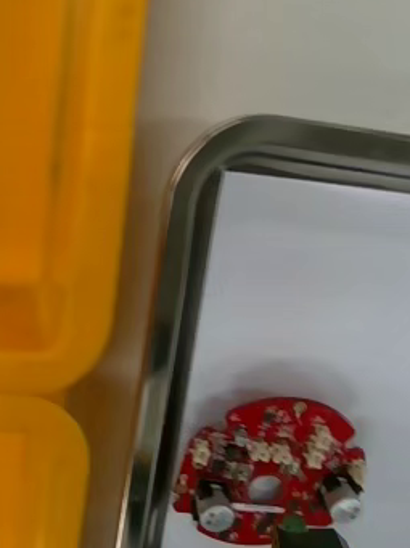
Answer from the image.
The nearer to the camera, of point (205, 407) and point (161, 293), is point (161, 293).
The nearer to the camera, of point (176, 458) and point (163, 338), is point (163, 338).
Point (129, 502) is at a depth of 28 cm.
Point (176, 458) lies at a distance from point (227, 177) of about 14 cm.
